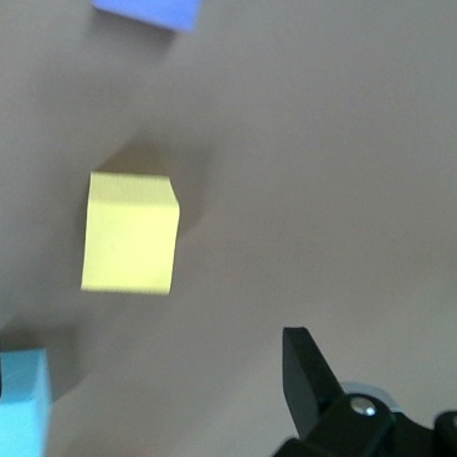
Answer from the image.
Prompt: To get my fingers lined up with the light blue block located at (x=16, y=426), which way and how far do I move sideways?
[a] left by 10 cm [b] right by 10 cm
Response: a

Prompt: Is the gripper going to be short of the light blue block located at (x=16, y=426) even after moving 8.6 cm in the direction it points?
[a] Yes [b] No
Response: a

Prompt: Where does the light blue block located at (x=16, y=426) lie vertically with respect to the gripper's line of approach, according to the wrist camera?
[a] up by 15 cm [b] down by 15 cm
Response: b

